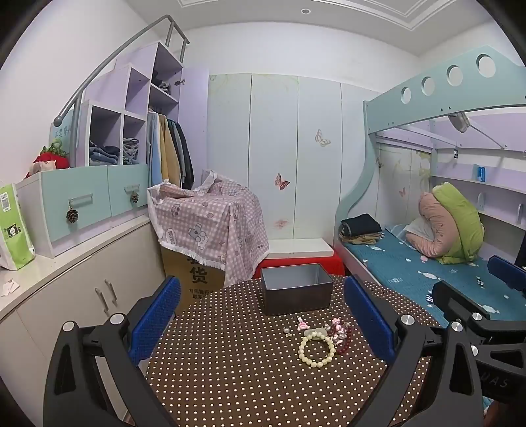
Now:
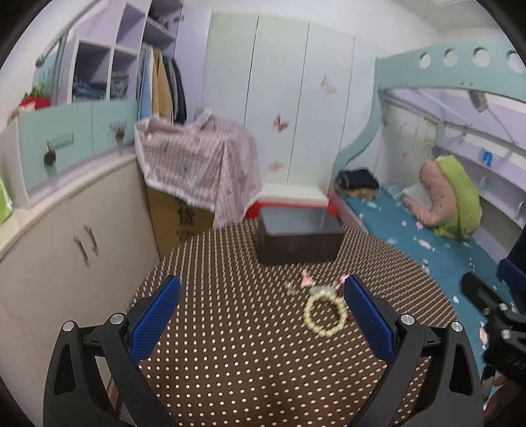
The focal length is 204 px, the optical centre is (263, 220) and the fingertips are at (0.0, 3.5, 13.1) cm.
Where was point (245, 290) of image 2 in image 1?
[250, 335]
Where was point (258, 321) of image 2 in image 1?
[261, 358]
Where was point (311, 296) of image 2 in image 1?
[305, 337]
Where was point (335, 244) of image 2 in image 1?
[327, 294]
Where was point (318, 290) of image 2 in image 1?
[311, 331]
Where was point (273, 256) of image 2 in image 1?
[274, 307]
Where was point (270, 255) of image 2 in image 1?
[271, 306]
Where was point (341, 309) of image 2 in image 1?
[331, 345]
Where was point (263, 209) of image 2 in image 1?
[264, 268]
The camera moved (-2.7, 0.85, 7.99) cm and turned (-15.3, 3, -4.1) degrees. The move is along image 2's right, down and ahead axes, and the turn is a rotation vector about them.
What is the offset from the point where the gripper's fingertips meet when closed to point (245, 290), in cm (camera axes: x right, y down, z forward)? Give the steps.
Same point in image 1: (250, 335)
Lens distortion: too large to triangulate
Depth by eye ≈ 29.8 cm
Right of the camera ≈ -2.8 cm
Down from the camera ≈ 10.7 cm
Offset = (right, down, depth) - fingertips = (-2.8, 10.7, 29.8) - (0.0, 3.5, 13.1) = (-2.8, 7.2, 16.7) cm
Is that point where the fingertips would close? no
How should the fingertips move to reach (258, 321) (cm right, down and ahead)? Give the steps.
Same point in image 1: (261, 358)
Lens distortion: too large to triangulate
Depth by eye ≈ 25.0 cm
Right of the camera ≈ -0.7 cm
Down from the camera ≈ 13.7 cm
Offset = (right, down, depth) - fingertips = (-0.7, 13.7, 25.0) - (0.0, 3.5, 13.1) = (-0.7, 10.2, 11.9) cm
Is that point where the fingertips would close? no
